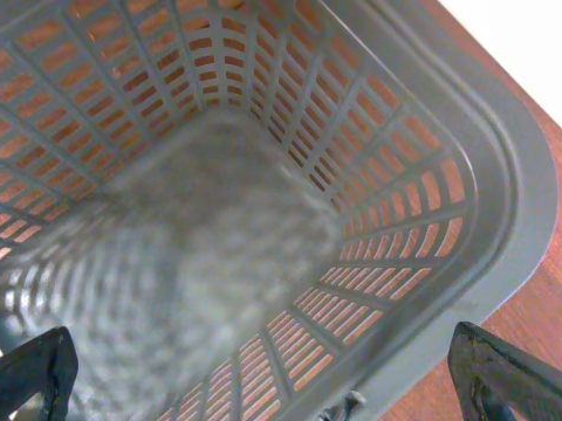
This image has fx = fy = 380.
Question: between pixel x=374, y=25 and pixel x=258, y=88 which is further from camera
Answer: Pixel x=258, y=88.

Question: Depth check: which is nearer the camera, pixel x=479, y=25 or pixel x=191, y=305?
Answer: Pixel x=191, y=305.

Question: For this image, determine the depth of pixel x=191, y=68.
Answer: 36.0 cm.

